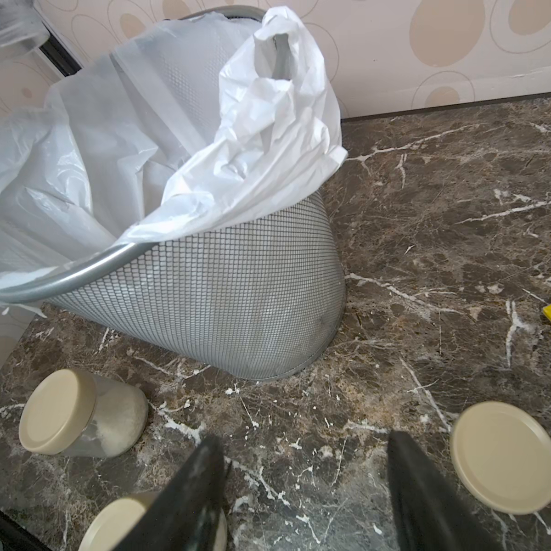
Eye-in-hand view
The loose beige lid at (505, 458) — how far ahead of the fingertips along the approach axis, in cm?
11.3
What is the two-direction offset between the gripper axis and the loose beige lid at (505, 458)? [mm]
174 right and 167 down
